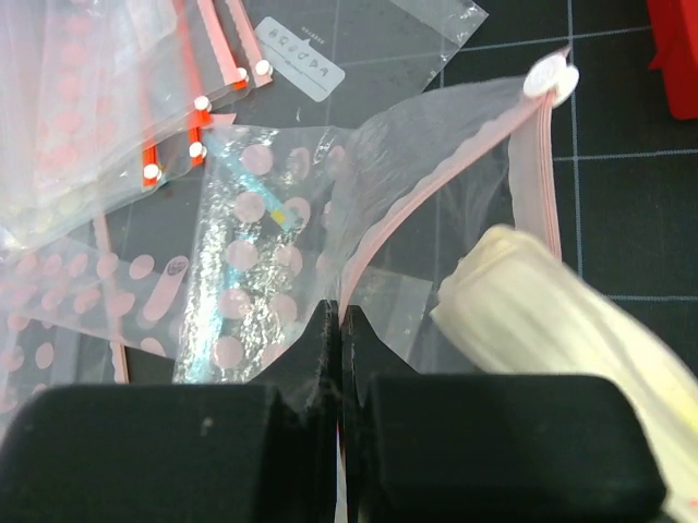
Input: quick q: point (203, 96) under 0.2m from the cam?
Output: No.
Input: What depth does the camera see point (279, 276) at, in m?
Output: About 0.361m.
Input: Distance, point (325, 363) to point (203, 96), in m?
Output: About 0.403m.
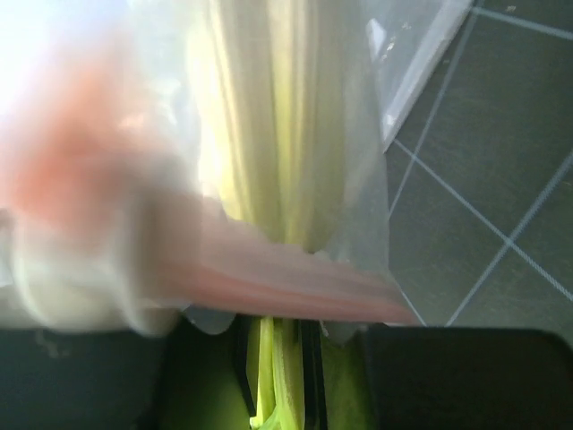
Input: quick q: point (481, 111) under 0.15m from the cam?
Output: No.
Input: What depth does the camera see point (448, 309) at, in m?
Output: About 0.264m.
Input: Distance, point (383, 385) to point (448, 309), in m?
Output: About 0.266m.
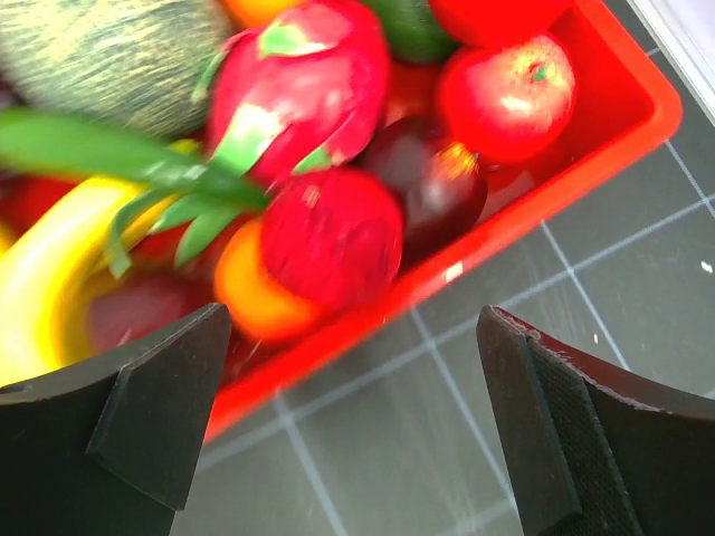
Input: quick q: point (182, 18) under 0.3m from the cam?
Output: Yes.
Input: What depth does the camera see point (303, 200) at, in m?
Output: About 0.183m.
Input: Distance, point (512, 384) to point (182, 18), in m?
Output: About 0.209m.
